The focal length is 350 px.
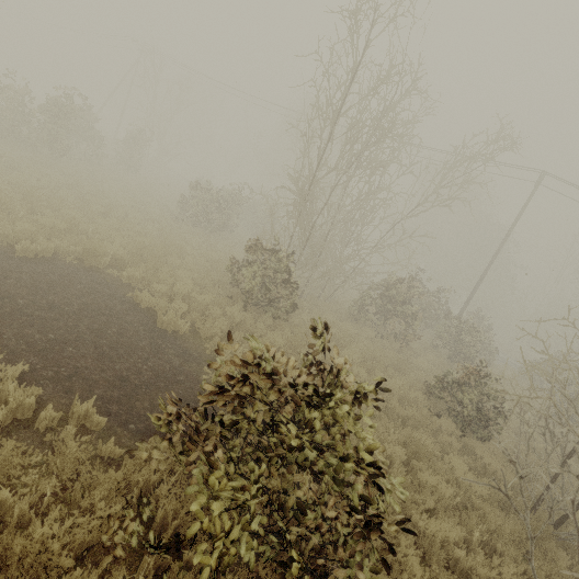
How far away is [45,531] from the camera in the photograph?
3167mm

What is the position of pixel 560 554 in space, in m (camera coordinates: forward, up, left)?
(6.93, -5.05, -5.21)

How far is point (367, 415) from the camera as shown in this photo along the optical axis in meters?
4.02

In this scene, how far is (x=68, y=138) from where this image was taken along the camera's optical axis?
19603 mm

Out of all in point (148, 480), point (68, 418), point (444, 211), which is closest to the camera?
point (148, 480)

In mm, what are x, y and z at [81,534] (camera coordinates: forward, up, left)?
(3424, -2273, 1935)

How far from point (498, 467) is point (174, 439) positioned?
8170mm

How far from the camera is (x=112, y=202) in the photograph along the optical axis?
16.8m

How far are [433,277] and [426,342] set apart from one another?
2778cm

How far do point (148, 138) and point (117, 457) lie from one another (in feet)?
93.6

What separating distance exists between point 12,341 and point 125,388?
195cm

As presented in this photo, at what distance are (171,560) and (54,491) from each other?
154cm

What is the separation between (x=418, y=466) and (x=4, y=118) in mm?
23873

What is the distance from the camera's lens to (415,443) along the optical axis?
775 cm

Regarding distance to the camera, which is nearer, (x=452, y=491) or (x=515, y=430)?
(x=452, y=491)

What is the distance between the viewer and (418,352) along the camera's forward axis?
1727 cm

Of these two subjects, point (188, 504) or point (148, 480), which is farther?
point (148, 480)

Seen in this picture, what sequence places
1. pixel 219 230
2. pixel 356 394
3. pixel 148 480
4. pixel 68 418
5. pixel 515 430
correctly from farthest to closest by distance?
pixel 219 230, pixel 515 430, pixel 68 418, pixel 148 480, pixel 356 394

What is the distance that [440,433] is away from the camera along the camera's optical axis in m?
9.40

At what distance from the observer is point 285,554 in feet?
14.0

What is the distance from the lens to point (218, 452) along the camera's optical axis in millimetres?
3365

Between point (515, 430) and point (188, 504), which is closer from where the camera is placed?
point (188, 504)
